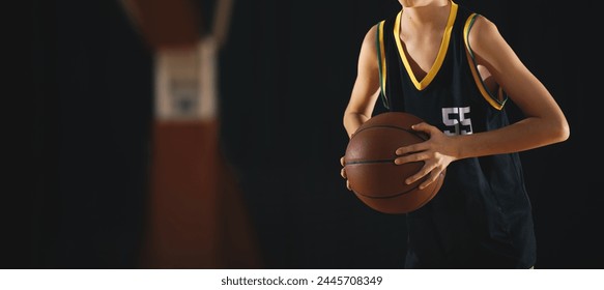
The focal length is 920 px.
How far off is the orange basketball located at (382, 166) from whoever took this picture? 2.12 m
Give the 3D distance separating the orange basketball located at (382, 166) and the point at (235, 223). 1.10 m
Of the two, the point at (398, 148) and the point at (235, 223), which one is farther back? the point at (235, 223)
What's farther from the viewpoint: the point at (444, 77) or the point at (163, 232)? the point at (163, 232)
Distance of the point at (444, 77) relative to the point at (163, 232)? 1.04 m
